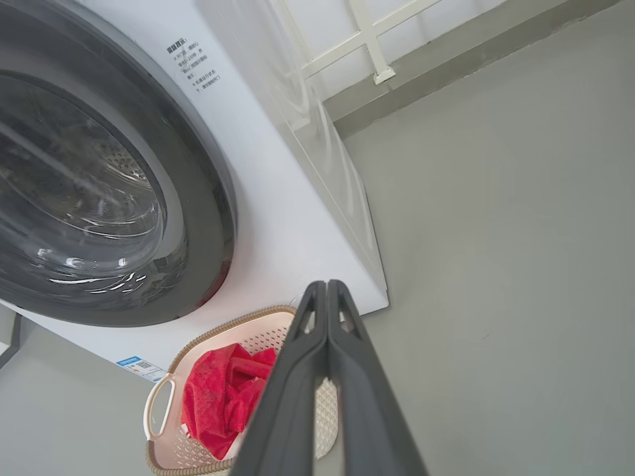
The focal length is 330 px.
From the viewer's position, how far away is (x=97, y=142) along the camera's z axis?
1.297 feet

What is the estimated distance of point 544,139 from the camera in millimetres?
724

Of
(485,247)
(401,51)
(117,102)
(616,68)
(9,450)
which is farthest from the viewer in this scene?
(401,51)

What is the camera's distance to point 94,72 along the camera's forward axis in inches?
11.83

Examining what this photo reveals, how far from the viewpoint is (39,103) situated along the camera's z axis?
14.04 inches

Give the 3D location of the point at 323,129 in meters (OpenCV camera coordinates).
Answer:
(0.011, -0.219, 0.672)

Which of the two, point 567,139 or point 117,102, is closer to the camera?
point 117,102

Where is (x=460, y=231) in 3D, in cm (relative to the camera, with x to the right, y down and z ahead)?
(28.9, -1.3, 66.0)

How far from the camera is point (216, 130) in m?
0.369

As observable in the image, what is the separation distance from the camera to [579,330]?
42.9cm

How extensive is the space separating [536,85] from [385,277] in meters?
0.690

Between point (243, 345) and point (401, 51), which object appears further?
point (401, 51)

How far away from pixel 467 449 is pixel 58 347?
1.585 m

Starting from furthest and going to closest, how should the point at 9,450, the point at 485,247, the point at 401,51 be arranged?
the point at 401,51 → the point at 9,450 → the point at 485,247

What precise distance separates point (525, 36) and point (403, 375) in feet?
3.654

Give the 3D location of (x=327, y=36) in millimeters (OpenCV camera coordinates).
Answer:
(35, -726, 1214)

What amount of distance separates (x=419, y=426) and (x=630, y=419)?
24.4 cm

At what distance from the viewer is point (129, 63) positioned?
300 mm

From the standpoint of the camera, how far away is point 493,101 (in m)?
0.931

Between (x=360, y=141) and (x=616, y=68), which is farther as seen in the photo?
(x=360, y=141)

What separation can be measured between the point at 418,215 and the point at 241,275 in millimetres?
443

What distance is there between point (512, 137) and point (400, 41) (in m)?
0.768

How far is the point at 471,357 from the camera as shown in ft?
1.560
